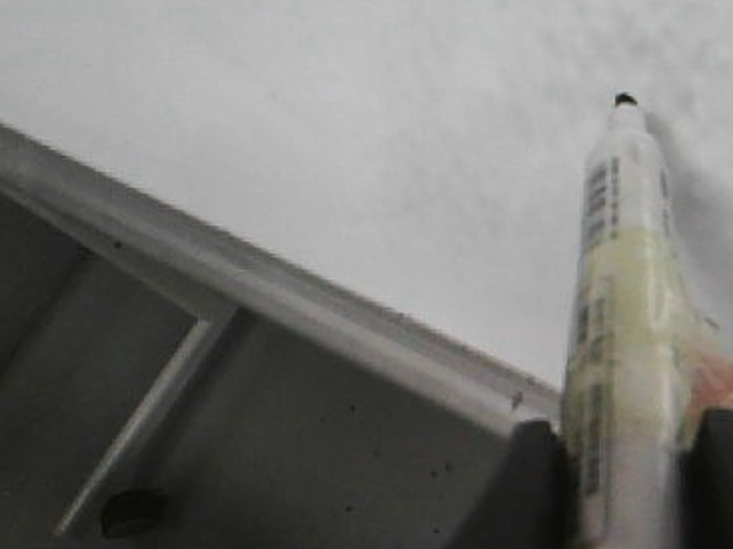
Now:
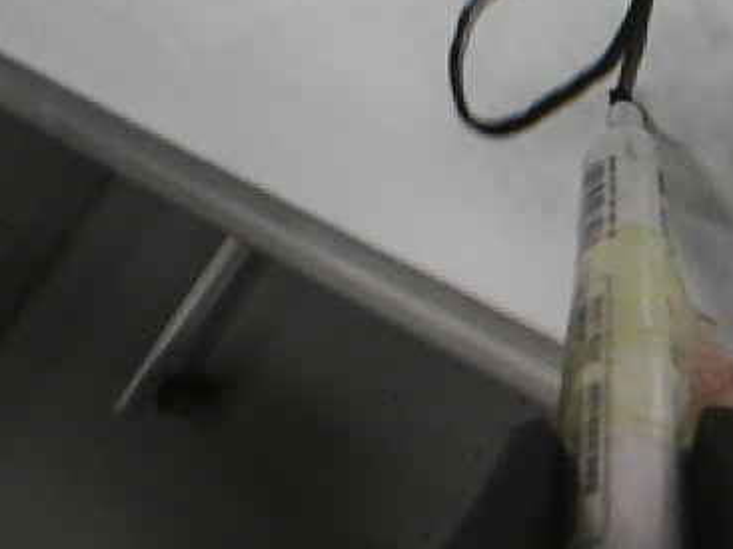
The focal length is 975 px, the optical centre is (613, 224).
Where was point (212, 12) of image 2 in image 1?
[188, 59]
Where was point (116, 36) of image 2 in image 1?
[95, 88]
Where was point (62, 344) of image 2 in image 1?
[5, 464]
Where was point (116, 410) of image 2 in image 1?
[58, 531]
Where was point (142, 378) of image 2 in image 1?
[87, 496]
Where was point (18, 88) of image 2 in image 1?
out of view
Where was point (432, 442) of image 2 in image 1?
out of view
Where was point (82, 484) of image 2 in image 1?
out of view
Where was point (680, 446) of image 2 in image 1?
on the gripper
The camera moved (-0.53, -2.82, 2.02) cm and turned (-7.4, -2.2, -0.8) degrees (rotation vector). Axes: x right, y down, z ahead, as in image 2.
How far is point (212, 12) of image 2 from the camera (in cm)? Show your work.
Match in image 1: (188, 59)
Lens distortion: small
Without the rotation = (188, 59) rotated by (7.4, 2.2, 0.8) degrees = (223, -76)
Parallax in y = -76 - 12 = -88 px
Pixels from centre = -76 - 224 = -300 px
Depth = (focal length * move down - pixels from centre * move ahead) / parallax = (975 * (-2.82) - (-300) * 2.02) / (-88) = (-2749.5 - (-606)) / (-88) = -2143.5 / (-88) = 24.4 cm
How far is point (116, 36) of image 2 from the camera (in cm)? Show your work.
Match in image 1: (95, 88)
Lens distortion: small
Without the rotation = (95, 88) rotated by (7.4, 2.2, 0.8) degrees = (132, -47)
Parallax in y = -47 - 36 = -83 px
Pixels from centre = -47 - 224 = -271 px
Depth = (focal length * move down - pixels from centre * move ahead) / parallax = (975 * (-2.82) - (-271) * 2.02) / (-83) = (-2749.5 - (-547.42)) / (-83) = -2202.08 / (-83) = 26.5 cm
